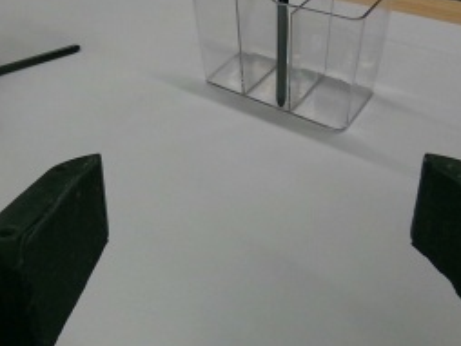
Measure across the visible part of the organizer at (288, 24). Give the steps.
True size ≈ 13.2 cm
Edges: (194, 3), (382, 46)
Size in pixels = sqrt((382 - 194)^2 + (46 - 3)^2) = 193 px
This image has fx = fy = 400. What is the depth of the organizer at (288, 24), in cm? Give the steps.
Depth = focal length * true size / size in pixels = 400 * 13.2 / 193 = 27.4 cm
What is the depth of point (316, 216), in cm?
22.8
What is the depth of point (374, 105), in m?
0.292
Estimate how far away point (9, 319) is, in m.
0.064
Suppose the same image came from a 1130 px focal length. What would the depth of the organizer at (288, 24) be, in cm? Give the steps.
Depth = focal length * true size / size in pixels = 1130 * 13.2 / 193 = 77.3 cm
